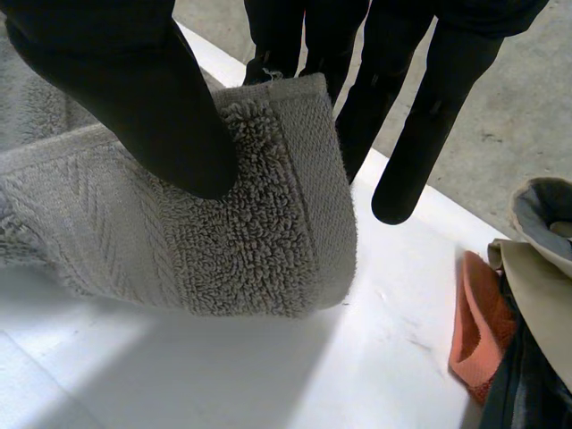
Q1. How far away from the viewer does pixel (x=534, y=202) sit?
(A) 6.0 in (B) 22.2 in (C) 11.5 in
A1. C

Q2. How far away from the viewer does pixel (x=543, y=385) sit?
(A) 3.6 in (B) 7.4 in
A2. B

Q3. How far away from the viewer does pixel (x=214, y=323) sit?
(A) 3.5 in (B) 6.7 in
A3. B

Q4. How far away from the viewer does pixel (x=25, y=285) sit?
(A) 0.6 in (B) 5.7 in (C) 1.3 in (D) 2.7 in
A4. B

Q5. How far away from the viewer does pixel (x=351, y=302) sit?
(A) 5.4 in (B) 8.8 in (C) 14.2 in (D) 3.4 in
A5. B

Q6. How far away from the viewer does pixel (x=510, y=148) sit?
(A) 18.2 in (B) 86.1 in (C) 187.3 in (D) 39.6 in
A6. A

